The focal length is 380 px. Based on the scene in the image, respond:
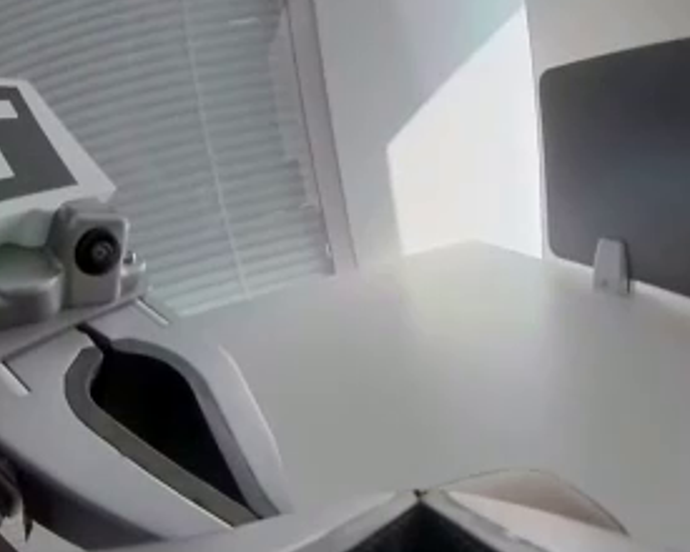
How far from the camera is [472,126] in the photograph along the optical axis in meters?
0.695

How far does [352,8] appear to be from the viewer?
0.608m

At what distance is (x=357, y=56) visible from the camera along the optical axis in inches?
24.67

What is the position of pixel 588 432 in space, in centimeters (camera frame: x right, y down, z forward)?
(17.3, 11.5, 22.1)

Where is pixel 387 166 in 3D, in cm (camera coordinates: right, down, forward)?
(7.4, -20.0, 67.3)

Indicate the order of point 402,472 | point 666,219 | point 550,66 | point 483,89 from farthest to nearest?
point 483,89 > point 550,66 > point 666,219 > point 402,472

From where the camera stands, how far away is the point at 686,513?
0.134 metres

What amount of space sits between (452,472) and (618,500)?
110mm

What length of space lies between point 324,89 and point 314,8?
5.82 inches

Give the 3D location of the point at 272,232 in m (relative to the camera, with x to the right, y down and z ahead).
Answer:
(-0.125, -0.075, 0.651)

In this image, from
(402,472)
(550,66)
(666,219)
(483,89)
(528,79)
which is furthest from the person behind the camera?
(483,89)

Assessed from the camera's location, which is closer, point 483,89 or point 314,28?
point 314,28

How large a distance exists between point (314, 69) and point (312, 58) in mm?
18

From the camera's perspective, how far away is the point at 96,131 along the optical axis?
55.1cm

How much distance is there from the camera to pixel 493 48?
26.24 inches

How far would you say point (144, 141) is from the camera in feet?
1.886

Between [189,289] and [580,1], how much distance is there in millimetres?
791

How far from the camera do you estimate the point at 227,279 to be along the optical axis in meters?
0.642

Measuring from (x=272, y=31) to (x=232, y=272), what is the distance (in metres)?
0.412

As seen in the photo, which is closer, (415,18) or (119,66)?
(119,66)

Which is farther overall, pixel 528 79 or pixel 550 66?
pixel 528 79

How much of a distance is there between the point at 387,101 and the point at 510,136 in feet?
0.890

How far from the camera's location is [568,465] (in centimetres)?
20.3
